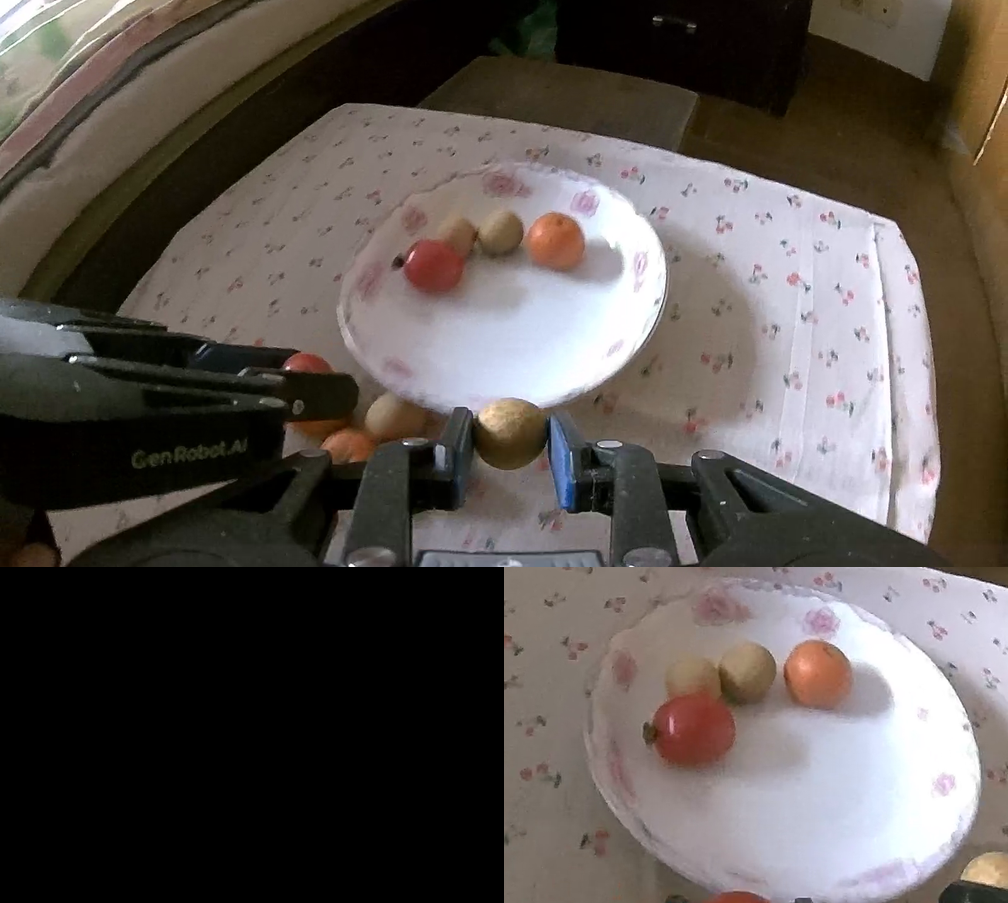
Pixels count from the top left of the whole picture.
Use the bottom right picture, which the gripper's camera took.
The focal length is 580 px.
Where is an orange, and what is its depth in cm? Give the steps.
Position in the image: (819, 673)
Edges: (782, 675), (852, 675)
Span in the image = 852 - 782 = 70 px
Actual span ~ 3.5 cm
Depth = focal length * actual span / span in the image = 580 * 3.5 / 70 = 29.0 cm
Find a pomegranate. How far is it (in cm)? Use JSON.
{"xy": [693, 730], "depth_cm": 24.3}
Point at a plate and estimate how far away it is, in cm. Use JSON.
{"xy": [932, 844], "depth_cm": 23.6}
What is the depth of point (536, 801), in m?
0.241
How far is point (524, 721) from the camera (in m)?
0.263
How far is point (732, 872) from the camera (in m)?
0.223
